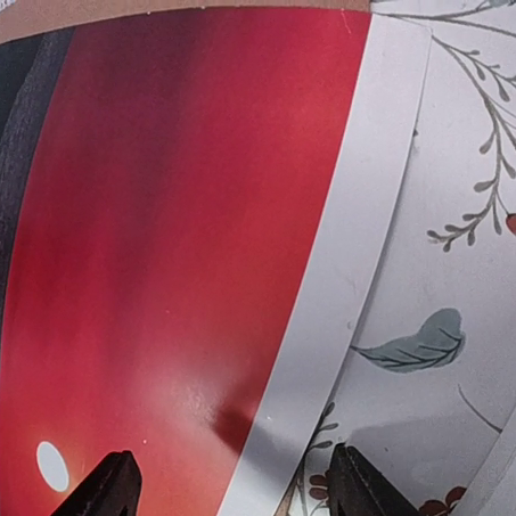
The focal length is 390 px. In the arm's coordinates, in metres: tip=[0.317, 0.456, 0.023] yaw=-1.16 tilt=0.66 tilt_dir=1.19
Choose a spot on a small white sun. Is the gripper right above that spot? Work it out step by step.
Small white sun: at (54, 467)
Spot straight below the gripper: (255, 449)
Error right in the image ≈ -0.102 m
Error up in the image ≈ -0.035 m
Image right, in the arm's axes = (cos(yaw), sin(yaw)) = (cos(-1.16), sin(-1.16)) = (0.399, -0.917)
Image up, in the arm's axes = (-sin(yaw), cos(yaw)) = (0.917, 0.399)
Move = error right × image right + error up × image up = -0.102 × (0.399, -0.917) + (-0.035) × (0.917, 0.399) = (-0.073, 0.080) m
Goal = tip + move = (0.317, 0.456) + (-0.073, 0.080) = (0.244, 0.536) m
Length of the move = √((-0.073)² + 0.080²) = 0.108 m
Lined up (within 0.02 m)? 0.108 ≥ 0.02, so no
